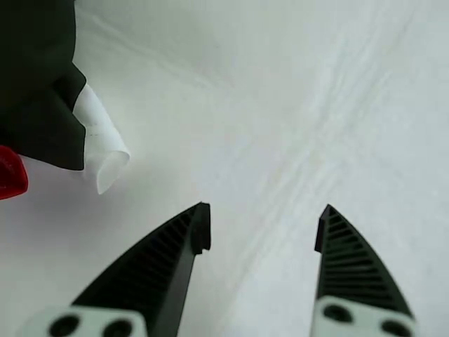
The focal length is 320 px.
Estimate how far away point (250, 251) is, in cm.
22.4
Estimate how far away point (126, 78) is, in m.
0.199
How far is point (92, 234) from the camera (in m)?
0.223
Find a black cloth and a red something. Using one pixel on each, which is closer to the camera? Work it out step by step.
Black cloth: at (35, 78), depth ≈ 15.8 cm
Red something: at (10, 172), depth ≈ 19.2 cm
Depths: 15.8 < 19.2
Answer: black cloth
